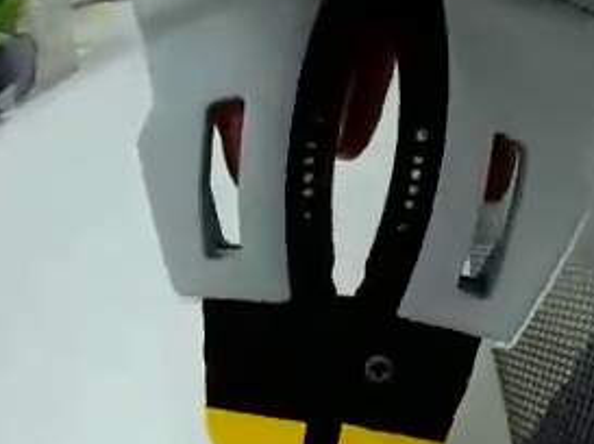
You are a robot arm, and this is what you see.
Pixel column 109, row 203 and pixel column 22, row 399: which is further from the camera? Tell me briefly. Answer: Pixel column 109, row 203 is more distant.
Camera-to-pixel column 421, row 223 range? Give it in centimetres. No need to be exact. Tell me briefly. Answer: I'd estimate 8 cm.
Please tell me the depth of pixel column 501, row 109 as seen from the camera. Give it in centimetres. No need to be exact. Tell me briefly. Answer: It's roughly 7 cm from the lens.
In this picture, how far from the camera is pixel column 1, row 153? Give it in centimetres. No need to be exact. Tell me briefly. Answer: The camera is 37 cm from pixel column 1, row 153.
Between pixel column 70, row 92 and pixel column 59, row 273, which is at greater depth? Tell me briefly. Answer: Pixel column 70, row 92, by depth.
Could you work out the distance between pixel column 1, row 153 and pixel column 421, row 223? Give it in centimetres. No need to be exact. Tell me briefly. Answer: roughly 42 cm
